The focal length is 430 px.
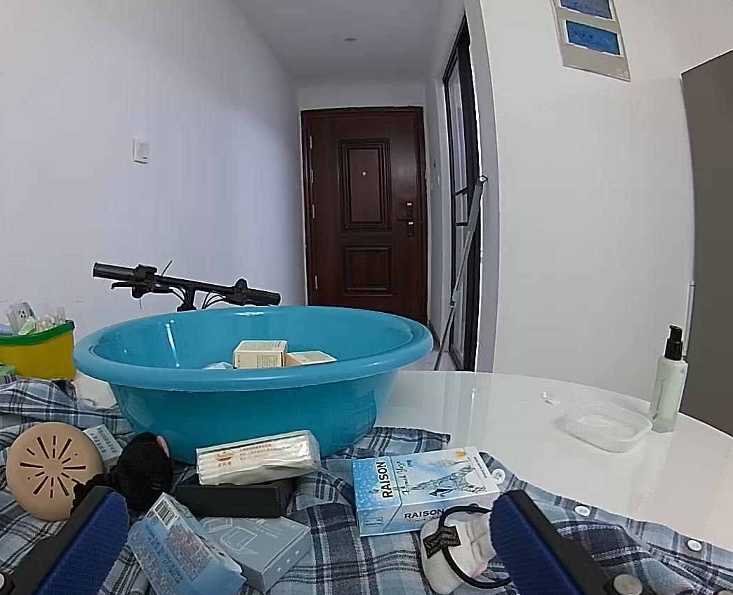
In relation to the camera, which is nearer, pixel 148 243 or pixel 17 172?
pixel 17 172

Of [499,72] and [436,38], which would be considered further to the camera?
[436,38]

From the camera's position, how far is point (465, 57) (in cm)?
236.2

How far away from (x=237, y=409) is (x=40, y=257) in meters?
0.960

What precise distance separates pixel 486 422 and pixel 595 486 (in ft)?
0.499

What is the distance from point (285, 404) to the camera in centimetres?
28.2

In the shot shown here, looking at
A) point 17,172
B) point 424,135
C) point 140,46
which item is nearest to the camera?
point 17,172

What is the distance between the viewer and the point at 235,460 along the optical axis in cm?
24.0

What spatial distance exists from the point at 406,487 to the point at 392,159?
4.161m

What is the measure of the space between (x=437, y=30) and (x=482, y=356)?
7.816 feet

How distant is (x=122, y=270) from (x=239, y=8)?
2.282 m

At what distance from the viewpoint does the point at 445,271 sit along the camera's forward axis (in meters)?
3.491

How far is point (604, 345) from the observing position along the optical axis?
5.219 feet

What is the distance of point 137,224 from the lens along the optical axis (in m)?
1.348

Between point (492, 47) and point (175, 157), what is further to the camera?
point (175, 157)

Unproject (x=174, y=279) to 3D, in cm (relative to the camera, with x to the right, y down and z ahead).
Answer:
(-45.6, -5.3, 96.6)

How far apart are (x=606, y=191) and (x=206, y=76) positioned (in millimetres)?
1861

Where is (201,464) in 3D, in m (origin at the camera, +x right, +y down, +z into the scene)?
(-0.102, 0.103, 0.241)

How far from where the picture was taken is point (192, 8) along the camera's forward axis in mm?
1620

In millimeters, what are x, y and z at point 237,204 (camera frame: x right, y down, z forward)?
(-719, -550, 2369)

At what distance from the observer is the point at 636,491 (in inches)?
11.37

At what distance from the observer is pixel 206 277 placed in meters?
1.958

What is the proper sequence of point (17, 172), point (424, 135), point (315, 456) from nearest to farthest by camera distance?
point (315, 456)
point (17, 172)
point (424, 135)
